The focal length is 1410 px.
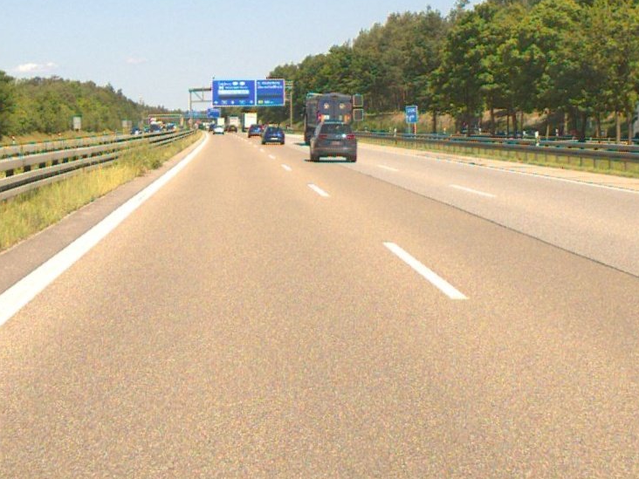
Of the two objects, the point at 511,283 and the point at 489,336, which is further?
the point at 511,283

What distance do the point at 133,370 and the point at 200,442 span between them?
225 centimetres

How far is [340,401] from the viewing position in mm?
7910

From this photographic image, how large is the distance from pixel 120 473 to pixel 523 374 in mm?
3277

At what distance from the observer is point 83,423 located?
23.5ft

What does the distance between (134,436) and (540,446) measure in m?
1.95

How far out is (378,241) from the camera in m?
18.4

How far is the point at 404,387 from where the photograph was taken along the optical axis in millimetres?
8262

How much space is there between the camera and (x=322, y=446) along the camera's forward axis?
674cm

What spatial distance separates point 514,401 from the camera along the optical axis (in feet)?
25.9

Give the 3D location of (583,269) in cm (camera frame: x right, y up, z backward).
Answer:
(277, -29, -1499)

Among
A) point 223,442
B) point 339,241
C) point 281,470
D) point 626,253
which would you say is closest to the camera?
point 281,470

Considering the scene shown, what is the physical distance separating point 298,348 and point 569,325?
241 cm

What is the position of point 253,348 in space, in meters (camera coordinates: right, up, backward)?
(-0.45, -0.70, -9.63)

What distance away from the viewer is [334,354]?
9401 mm

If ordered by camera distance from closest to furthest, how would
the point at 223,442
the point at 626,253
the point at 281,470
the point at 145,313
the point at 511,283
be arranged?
1. the point at 281,470
2. the point at 223,442
3. the point at 145,313
4. the point at 511,283
5. the point at 626,253

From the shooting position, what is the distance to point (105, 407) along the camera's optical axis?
24.8 ft

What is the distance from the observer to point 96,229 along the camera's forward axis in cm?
1946

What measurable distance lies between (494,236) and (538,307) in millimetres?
7235

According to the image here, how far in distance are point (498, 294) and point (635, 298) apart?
3.88ft

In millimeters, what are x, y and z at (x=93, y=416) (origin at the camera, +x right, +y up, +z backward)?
(-1172, -871, -7366)

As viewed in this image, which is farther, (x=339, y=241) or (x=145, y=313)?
(x=339, y=241)

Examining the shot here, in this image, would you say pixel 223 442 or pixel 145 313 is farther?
pixel 145 313
